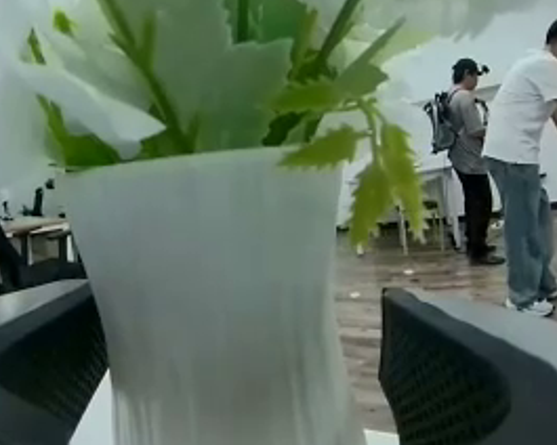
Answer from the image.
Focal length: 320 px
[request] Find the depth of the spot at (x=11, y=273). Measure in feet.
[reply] 5.6
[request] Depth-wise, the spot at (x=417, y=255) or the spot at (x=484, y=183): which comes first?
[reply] spot at (x=484, y=183)
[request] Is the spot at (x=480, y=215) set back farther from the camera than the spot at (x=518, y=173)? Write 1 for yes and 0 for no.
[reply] 1
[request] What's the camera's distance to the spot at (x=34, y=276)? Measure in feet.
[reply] 5.9
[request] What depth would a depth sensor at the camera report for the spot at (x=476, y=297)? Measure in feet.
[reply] 6.4
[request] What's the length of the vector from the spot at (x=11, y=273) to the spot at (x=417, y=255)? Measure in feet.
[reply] 10.8
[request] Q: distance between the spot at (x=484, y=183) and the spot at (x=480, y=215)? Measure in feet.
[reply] 0.9
